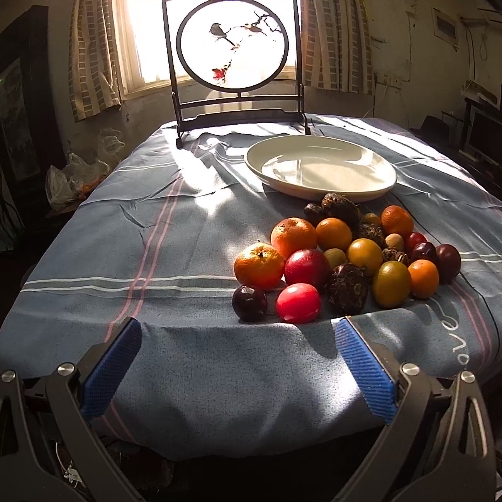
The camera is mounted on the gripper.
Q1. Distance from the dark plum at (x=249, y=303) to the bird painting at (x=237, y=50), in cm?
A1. Close to 63.6 centimeters.

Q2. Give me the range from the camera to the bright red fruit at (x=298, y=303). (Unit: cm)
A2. That's 16.4 centimeters.

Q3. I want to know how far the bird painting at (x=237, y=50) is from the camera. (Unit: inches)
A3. Roughly 17.9 inches.

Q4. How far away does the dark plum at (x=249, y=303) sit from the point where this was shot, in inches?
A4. Close to 6.9 inches.

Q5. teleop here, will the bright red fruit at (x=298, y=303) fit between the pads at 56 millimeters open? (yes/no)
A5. Yes.

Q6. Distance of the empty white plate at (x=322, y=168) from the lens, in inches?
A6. Close to 15.1 inches.

